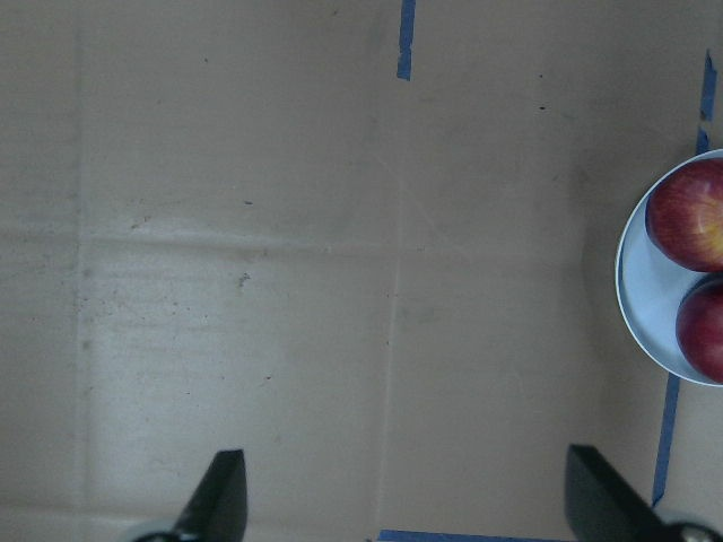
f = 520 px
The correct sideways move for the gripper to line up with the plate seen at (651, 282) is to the right.
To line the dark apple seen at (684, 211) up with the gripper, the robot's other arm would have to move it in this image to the left.
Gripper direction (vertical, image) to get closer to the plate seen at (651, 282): up.
